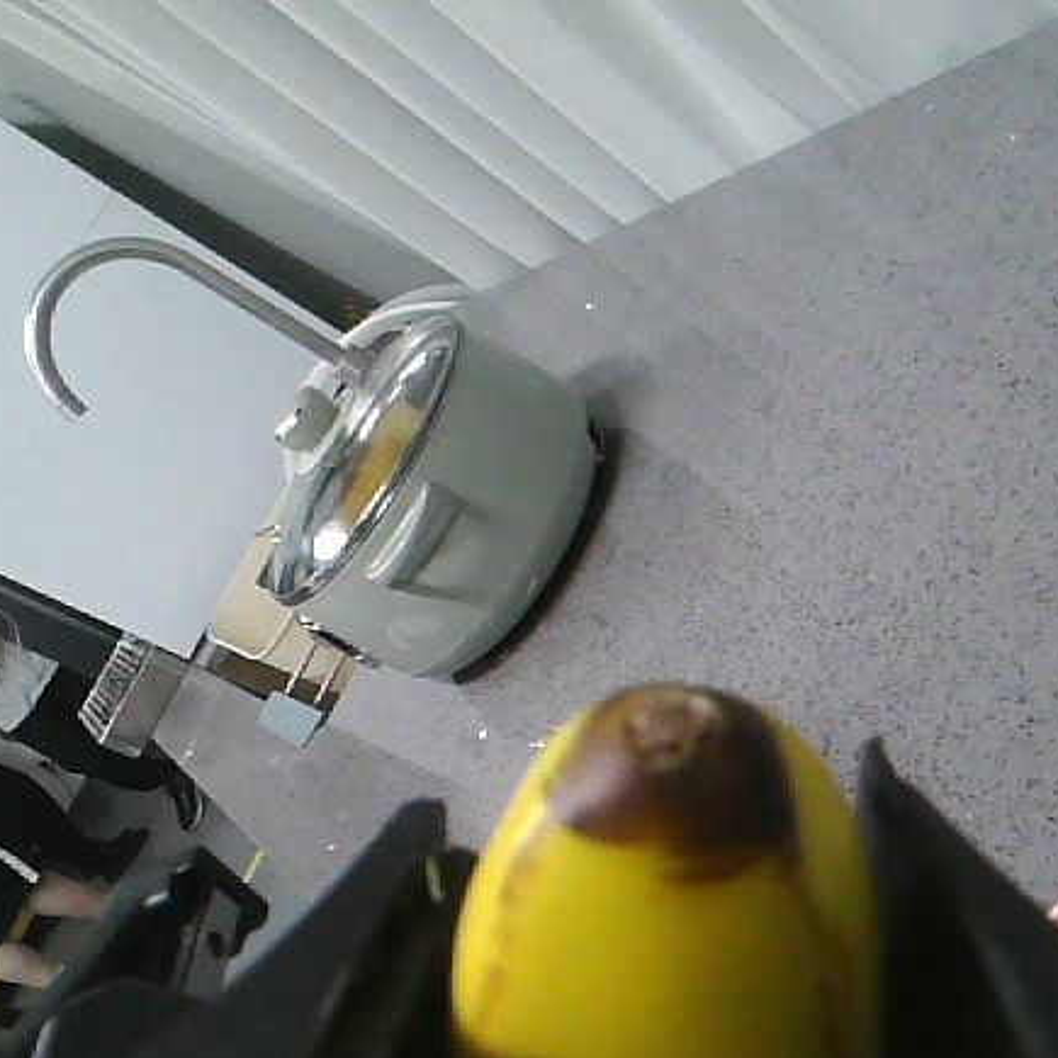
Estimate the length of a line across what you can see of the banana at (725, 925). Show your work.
Real size ≈ 3.0 cm
Endpoints: (458, 925), (879, 925)
Apparent size = 879 - 458 = 421 px
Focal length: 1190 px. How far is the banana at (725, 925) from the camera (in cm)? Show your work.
Distance from the camera = focal length * real size / apparent size = 1190 * 3.0 / 421 = 8.5 cm
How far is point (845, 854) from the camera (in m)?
0.09
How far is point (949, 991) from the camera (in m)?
0.08
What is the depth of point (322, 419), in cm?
85.0
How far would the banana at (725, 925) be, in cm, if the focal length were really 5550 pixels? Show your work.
Distance from the camera = focal length * real size / apparent size = 5550 * 3.0 / 421 = 39.5 cm
